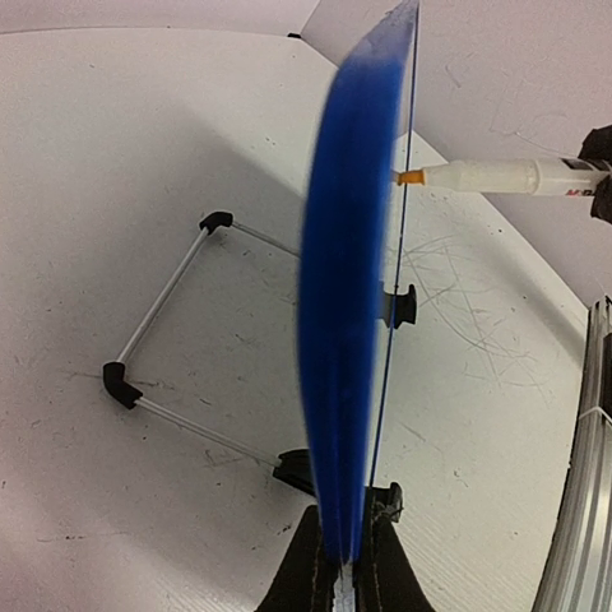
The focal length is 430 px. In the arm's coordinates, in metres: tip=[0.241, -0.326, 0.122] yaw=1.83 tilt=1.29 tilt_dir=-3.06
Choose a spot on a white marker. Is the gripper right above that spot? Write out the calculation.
White marker: at (533, 177)
Spot straight below the gripper: (211, 572)
Offset right in the picture ≈ 0.010 m
Offset up in the picture ≈ 0.061 m
Picture right, in the arm's axes = (cos(yaw), sin(yaw)) = (cos(1.83), sin(1.83)) = (-0.256, 0.967)
Picture up, in the arm's axes = (-sin(yaw), cos(yaw)) = (-0.967, -0.256)
Move = offset right × picture right + offset up × picture up = 0.010 × (-0.256, 0.967) + 0.061 × (-0.967, -0.256) = (-0.062, -0.006) m
Target = tip + move = (0.241, -0.326) + (-0.062, -0.006) = (0.179, -0.332) m
Length of the move = √((-0.062)² + (-0.006)²) = 0.062 m
Lined up (within 0.02 m)? 0.062 ≥ 0.02, so no
